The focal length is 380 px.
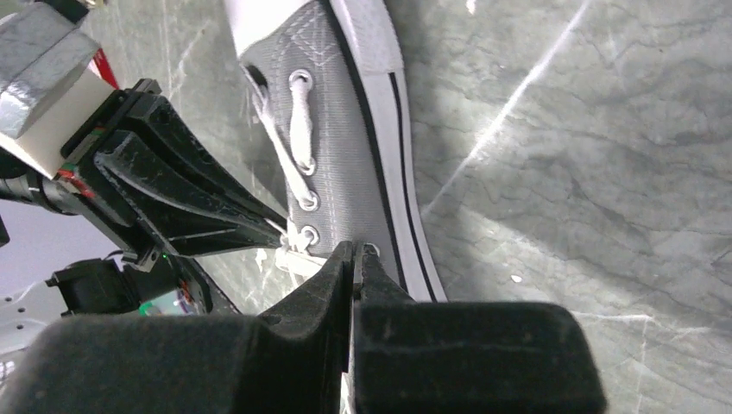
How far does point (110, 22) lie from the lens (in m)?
0.426

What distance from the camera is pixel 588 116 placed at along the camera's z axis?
118mm

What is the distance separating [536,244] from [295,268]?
10.6cm

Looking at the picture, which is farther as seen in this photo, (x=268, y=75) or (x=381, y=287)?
(x=268, y=75)

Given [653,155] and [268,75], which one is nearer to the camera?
[653,155]

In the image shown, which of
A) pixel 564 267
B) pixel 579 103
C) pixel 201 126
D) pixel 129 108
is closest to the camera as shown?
pixel 579 103

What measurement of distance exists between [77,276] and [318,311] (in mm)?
512

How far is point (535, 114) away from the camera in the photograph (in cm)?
12.9

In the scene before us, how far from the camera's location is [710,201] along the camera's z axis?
104mm

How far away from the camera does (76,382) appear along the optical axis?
3.1 cm

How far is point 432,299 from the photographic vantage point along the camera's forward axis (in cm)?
18.1

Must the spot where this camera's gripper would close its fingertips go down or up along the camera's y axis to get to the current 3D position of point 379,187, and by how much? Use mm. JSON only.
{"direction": "up", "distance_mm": 26}

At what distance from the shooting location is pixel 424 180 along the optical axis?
0.572 feet

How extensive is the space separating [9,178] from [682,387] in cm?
33.3

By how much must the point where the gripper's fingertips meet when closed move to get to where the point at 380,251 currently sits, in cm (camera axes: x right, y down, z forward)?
(0.9, 0.1, 1.0)

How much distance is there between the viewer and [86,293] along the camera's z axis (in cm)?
45.0

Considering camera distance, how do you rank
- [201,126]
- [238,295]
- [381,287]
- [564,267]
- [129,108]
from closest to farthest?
[381,287]
[564,267]
[129,108]
[201,126]
[238,295]

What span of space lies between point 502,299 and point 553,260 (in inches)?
1.30

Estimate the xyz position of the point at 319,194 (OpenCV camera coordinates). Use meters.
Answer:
(-0.022, -0.004, 0.157)

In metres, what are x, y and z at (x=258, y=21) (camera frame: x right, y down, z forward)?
(-0.046, -0.075, 0.151)

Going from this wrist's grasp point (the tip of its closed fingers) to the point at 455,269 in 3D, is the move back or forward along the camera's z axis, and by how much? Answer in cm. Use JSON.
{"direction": "forward", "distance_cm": 3.0}

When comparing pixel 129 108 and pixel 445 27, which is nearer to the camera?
pixel 445 27

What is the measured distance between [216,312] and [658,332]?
1.621ft

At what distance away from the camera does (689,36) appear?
96 mm

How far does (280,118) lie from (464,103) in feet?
0.246

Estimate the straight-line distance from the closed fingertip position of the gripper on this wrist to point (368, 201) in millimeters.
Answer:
22

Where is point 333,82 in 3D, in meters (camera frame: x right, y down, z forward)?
(-0.015, -0.047, 0.145)
